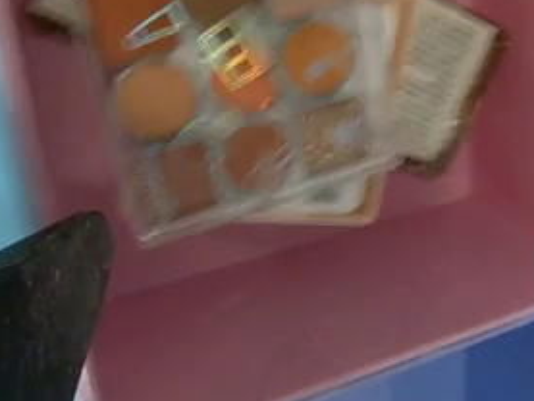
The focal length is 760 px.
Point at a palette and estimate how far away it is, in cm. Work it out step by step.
Location: (238, 51)
Endpoints: (109, 112), (383, 42)
Size in pixels = sqrt((383 - 109)^2 + (112 - 42)^2) = 283 px
True size ≈ 6.9 cm
Distance from the camera = focal length * true size / size in pixels = 760 * 6.9 / 283 = 18.5 cm
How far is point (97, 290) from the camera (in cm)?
14.6
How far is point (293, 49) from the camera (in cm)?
18.2
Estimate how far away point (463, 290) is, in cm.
22.1
